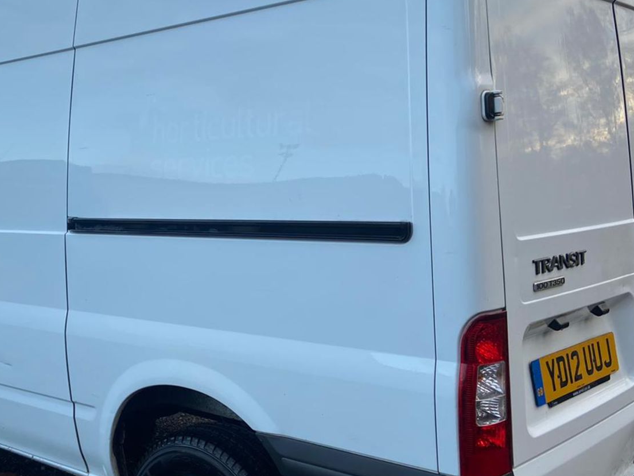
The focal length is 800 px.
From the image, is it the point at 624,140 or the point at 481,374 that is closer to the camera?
the point at 481,374

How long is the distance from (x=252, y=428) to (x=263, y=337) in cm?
30

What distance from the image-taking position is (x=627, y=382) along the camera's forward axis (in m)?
2.78

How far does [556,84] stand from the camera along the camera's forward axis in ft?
8.13

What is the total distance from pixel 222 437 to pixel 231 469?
11cm

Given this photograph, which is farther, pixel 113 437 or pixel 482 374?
pixel 113 437

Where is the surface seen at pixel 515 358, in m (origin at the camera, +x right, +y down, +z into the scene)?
(0.53, 0.32, 2.23)

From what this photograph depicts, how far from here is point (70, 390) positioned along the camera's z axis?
3086 millimetres

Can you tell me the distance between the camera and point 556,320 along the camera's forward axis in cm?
242

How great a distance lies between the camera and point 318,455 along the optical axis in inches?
93.6

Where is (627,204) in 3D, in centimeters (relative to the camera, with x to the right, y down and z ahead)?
(102, -11, 278)

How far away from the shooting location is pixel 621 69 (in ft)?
9.36

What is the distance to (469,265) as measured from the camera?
2105mm

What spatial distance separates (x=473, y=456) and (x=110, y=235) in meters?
1.51

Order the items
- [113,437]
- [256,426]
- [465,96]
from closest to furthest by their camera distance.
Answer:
1. [465,96]
2. [256,426]
3. [113,437]

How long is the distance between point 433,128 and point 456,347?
22.5 inches

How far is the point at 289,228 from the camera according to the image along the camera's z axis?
95.4 inches

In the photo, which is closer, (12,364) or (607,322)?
(607,322)

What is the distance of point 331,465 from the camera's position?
7.72ft

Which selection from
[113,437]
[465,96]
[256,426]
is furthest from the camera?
[113,437]

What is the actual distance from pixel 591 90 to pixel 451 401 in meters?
1.16

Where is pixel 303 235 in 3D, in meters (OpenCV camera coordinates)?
(-0.04, -0.01, 2.40)

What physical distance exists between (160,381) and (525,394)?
1.20 m
